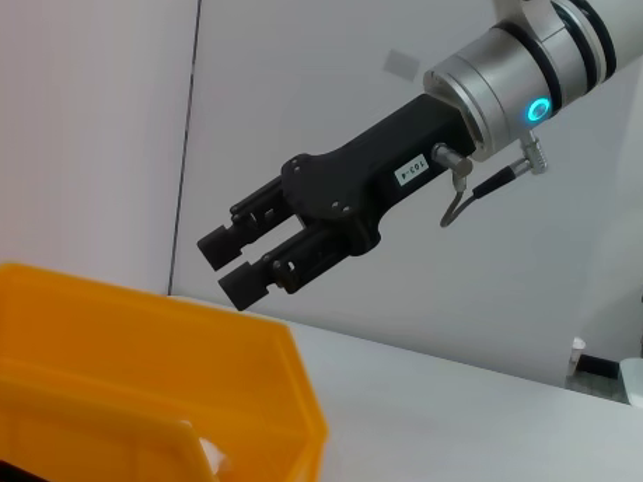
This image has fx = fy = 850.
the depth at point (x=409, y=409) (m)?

about 0.680 m

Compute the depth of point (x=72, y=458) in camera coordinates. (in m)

about 0.389 m

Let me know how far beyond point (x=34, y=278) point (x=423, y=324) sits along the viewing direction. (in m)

about 0.289 m

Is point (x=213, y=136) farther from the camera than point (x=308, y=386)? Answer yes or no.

yes

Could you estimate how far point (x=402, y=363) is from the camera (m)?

about 0.770 m

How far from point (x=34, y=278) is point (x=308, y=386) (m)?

about 0.176 m

